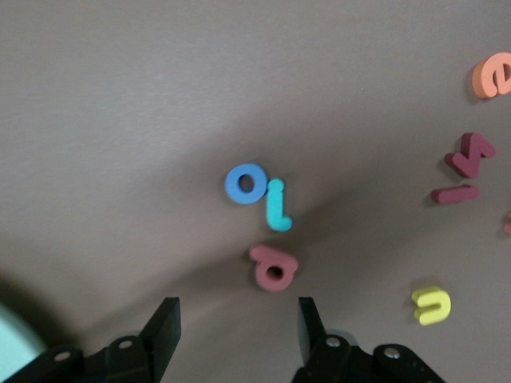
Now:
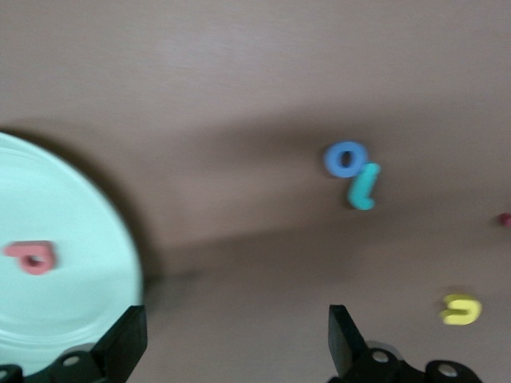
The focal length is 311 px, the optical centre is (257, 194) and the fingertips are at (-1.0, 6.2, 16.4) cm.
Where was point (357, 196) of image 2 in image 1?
[274, 218]
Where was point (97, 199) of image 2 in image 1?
out of view
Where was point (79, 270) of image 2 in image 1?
out of view
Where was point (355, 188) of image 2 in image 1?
[269, 210]
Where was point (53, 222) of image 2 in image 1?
out of view
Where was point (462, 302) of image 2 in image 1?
[430, 296]
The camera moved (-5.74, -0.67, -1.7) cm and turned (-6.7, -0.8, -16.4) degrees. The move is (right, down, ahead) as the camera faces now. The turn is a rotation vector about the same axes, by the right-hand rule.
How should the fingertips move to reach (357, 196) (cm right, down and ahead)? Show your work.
In image 1: (274, 218)
Lens distortion: small
Without the rotation = (274, 218) rotated by (6.7, 0.8, 16.4) degrees = (276, 187)
Disparity in x = 276 - 357 = -81 px
Pixels from centre = 276 - 257 = 19 px
Depth = (focal length * move right - pixels from centre * move ahead) / disparity = (311 * (-5.74) - 19 * (-1.7)) / (-81) = (-1785.14 - (-32.3)) / (-81) = -1752.84 / (-81) = 21.6 cm
Right of the camera = (x - centre x) * depth / focal length = (357 - 257) * 21.6 / 311 = 6.9 cm
Down from the camera = (y - centre y) * depth / focal length = (196 - 194) * 21.6 / 311 = 0.1 cm
Offset = (right, down, depth) - fingertips = (6.9, 0.1, 21.6) - (-1.0, 6.2, 16.4) = (7.9, -6.1, 5.2) cm
Between the fingers? no
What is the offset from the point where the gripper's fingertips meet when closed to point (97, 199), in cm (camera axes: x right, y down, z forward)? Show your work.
In image 1: out of view, so can't triangulate
Depth by eye ~ 19.2 cm
Right of the camera = (x - centre x) * depth / focal length = (97 - 257) * 19.2 / 311 = -9.9 cm
Down from the camera = (y - centre y) * depth / focal length = (199 - 194) * 19.2 / 311 = 0.3 cm
Offset = (right, down, depth) - fingertips = (-9.9, 0.3, 19.2) - (-1.0, 6.2, 16.4) = (-8.9, -5.9, 2.8) cm
Between the fingers? no
